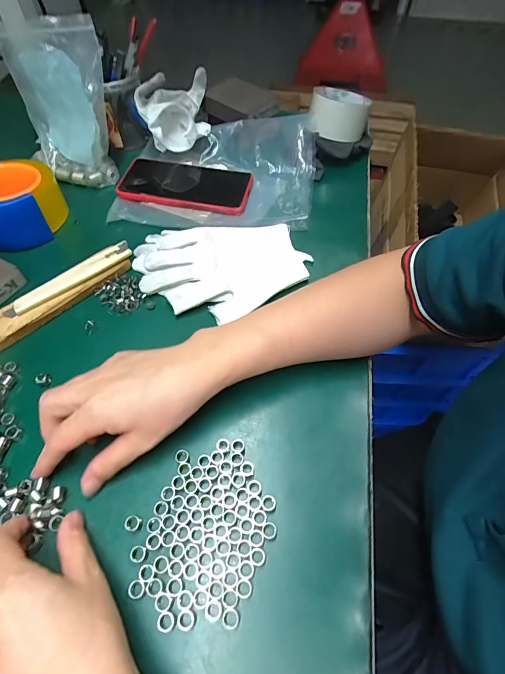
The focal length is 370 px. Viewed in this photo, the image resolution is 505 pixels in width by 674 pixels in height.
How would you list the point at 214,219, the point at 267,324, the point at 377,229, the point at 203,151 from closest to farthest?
the point at 267,324 → the point at 214,219 → the point at 203,151 → the point at 377,229

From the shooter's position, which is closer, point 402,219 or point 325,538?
point 325,538

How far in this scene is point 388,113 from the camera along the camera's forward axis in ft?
6.29

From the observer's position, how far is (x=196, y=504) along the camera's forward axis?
0.27 meters

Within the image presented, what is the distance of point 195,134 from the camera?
1.604 ft

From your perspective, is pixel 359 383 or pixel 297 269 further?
pixel 297 269

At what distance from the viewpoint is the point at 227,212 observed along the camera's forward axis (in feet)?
1.49

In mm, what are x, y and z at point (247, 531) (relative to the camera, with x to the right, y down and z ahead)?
(-3, 134, 257)

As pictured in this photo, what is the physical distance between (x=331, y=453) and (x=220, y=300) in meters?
0.18

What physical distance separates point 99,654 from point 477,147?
841 mm

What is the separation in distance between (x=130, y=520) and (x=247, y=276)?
0.801 feet

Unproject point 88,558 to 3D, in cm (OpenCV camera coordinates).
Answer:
(-10.3, 13.9, 23.5)

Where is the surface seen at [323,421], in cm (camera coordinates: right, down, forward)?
(6.0, 7.1, 31.3)

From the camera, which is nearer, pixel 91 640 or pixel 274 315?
pixel 91 640

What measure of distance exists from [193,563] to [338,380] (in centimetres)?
17.9

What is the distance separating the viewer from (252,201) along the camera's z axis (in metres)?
0.47

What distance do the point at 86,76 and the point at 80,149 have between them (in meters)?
0.09

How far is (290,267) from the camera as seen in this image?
396 mm

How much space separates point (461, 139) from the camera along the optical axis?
0.64 meters

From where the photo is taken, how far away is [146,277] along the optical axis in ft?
1.27

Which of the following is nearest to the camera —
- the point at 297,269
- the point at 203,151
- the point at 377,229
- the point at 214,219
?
the point at 297,269

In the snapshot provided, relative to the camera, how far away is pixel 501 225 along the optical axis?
240mm

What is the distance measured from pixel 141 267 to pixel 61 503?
0.24 meters
